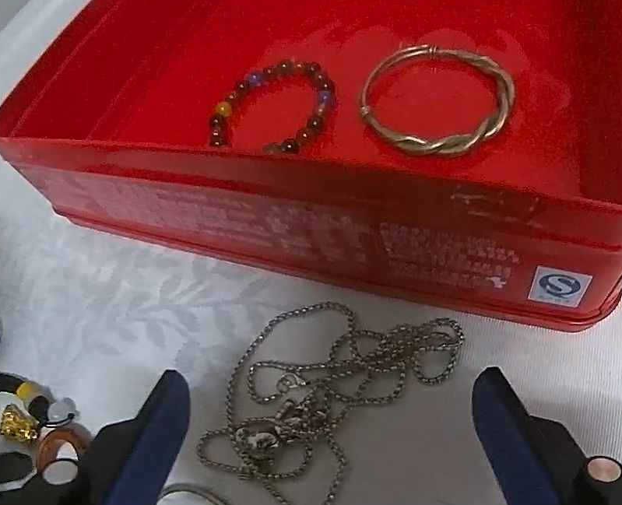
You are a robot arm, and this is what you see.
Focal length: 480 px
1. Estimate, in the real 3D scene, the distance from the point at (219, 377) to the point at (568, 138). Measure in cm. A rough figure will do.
My estimate is 16 cm.
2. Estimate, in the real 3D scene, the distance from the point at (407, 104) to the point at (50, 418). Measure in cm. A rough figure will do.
My estimate is 20 cm.
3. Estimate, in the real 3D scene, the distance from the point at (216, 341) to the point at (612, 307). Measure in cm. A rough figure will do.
My estimate is 13 cm.
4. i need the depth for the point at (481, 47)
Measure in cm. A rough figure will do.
21 cm.
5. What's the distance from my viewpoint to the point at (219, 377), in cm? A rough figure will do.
16 cm, roughly.
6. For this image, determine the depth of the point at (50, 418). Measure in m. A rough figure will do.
I'd say 0.16 m.
